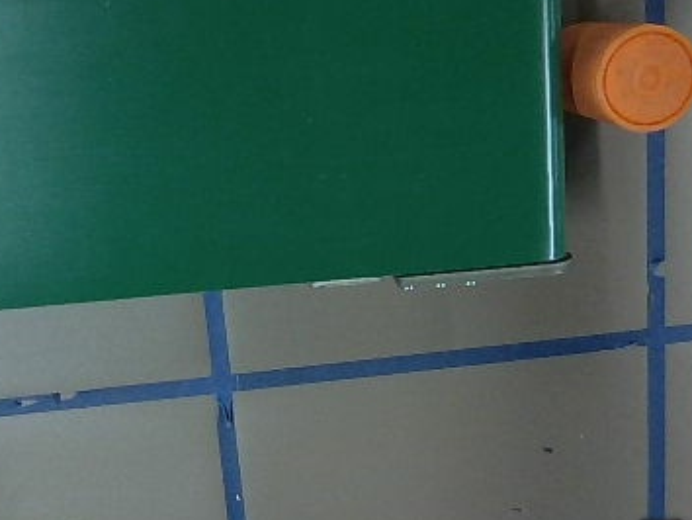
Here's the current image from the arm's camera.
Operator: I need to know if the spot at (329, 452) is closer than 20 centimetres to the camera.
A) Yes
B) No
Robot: B)
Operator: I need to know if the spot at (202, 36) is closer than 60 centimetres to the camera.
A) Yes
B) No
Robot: A)
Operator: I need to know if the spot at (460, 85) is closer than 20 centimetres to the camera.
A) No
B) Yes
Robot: A)
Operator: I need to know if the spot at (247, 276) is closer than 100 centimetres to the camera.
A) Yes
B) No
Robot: A)
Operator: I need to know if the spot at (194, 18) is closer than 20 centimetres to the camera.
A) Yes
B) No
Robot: B)
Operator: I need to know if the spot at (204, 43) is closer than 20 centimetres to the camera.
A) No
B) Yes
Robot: A)
